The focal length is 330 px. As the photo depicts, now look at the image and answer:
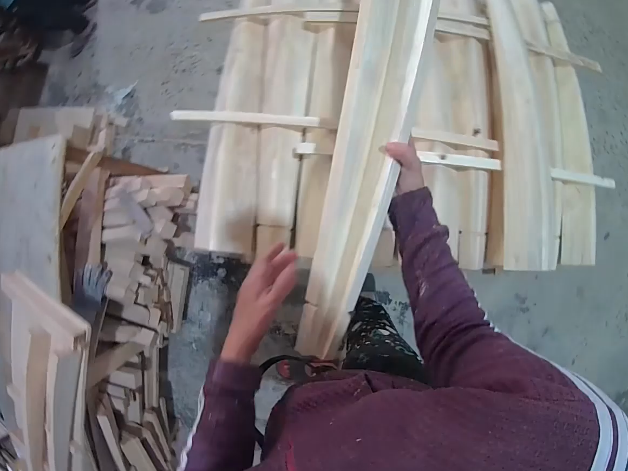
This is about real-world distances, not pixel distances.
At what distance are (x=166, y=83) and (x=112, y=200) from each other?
75.8cm

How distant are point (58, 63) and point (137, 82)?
68.3 centimetres

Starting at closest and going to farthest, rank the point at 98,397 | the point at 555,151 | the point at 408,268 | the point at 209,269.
1. the point at 408,268
2. the point at 555,151
3. the point at 98,397
4. the point at 209,269

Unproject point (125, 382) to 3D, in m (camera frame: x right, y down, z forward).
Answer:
(-0.566, 0.460, 0.828)

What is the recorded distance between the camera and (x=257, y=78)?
2.182 ft

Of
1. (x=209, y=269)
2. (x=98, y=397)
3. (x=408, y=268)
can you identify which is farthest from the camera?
(x=209, y=269)

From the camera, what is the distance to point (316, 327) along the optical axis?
441 mm

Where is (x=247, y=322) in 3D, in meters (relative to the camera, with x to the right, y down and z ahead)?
(-0.077, 0.102, 0.375)

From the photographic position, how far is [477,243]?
2.069ft

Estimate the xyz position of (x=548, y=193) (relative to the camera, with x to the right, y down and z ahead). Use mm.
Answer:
(460, -74, 530)

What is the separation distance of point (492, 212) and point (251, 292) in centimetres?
53.0

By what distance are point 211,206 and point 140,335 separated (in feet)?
1.713

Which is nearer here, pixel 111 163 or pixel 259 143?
pixel 259 143

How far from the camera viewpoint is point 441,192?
625 mm

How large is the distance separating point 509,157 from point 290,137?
0.439 metres

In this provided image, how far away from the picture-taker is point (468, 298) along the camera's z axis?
0.374m

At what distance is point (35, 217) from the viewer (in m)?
0.573

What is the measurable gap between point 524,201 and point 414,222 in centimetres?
28.6

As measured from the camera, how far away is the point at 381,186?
41.7cm

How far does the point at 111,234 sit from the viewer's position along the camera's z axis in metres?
0.858

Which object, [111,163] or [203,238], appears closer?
[203,238]

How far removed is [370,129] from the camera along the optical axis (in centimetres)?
43.0

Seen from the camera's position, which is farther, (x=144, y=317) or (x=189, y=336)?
(x=189, y=336)
